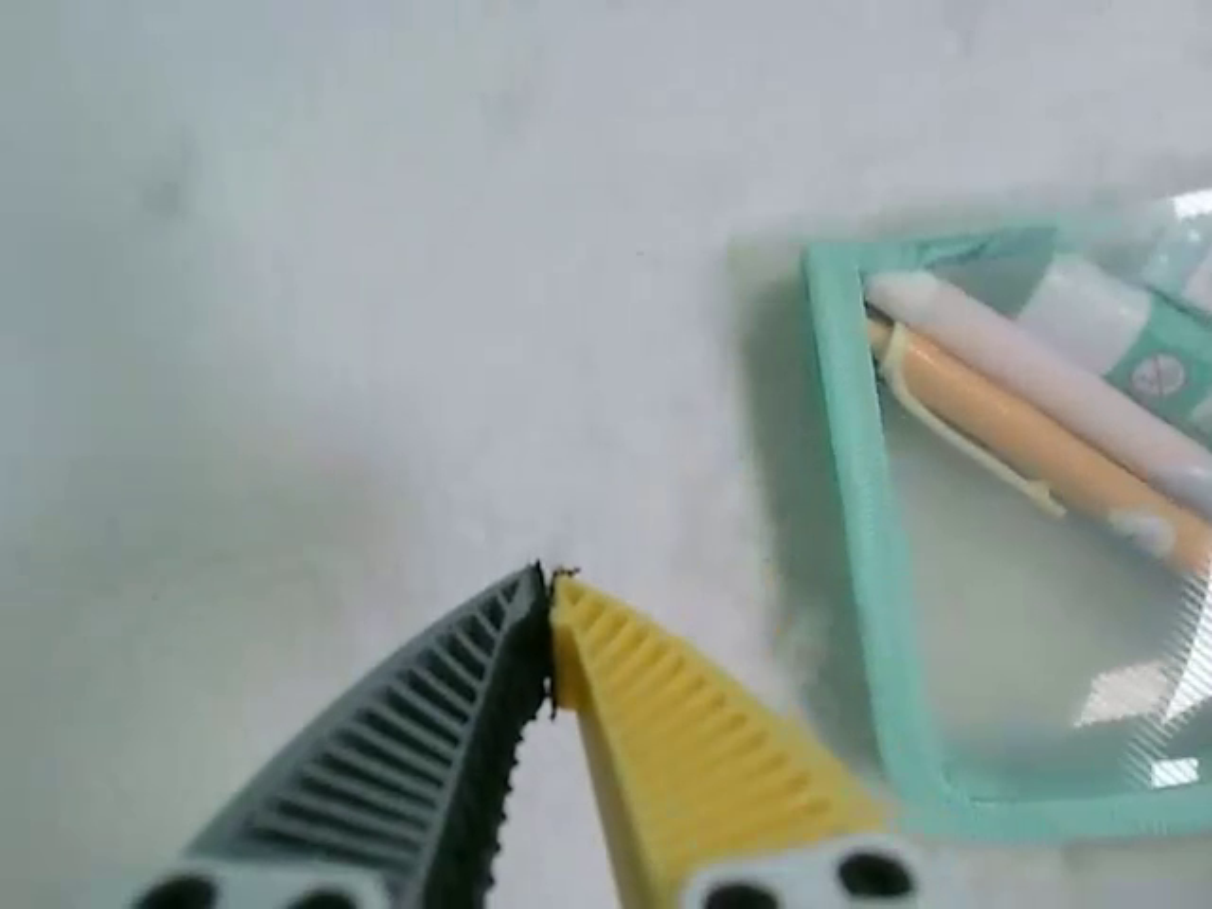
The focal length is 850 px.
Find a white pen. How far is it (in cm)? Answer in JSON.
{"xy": [1063, 391], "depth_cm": 17.1}
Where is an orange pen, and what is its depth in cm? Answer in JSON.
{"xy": [1004, 464], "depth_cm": 18.2}
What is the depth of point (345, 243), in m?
0.21
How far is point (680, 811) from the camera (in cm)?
9.1
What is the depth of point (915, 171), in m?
0.20
